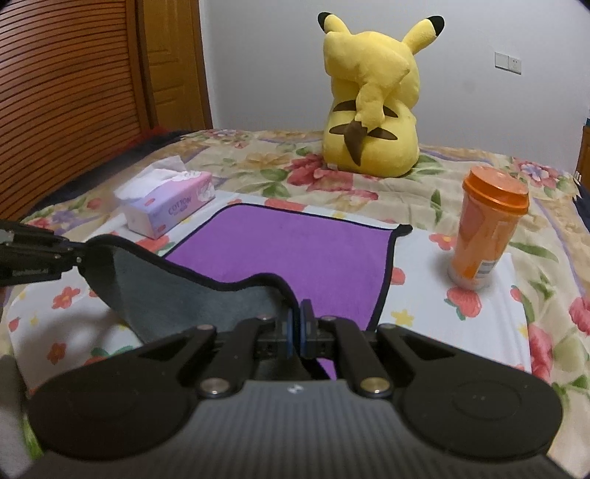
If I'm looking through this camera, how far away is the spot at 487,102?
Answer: About 1090 mm.
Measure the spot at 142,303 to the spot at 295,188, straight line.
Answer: ~432 mm
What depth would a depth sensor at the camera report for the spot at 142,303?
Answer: It's roughly 197 mm from the lens.
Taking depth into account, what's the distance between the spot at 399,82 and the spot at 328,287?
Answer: My estimate is 458 mm.
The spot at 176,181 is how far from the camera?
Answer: It's about 441 mm away.
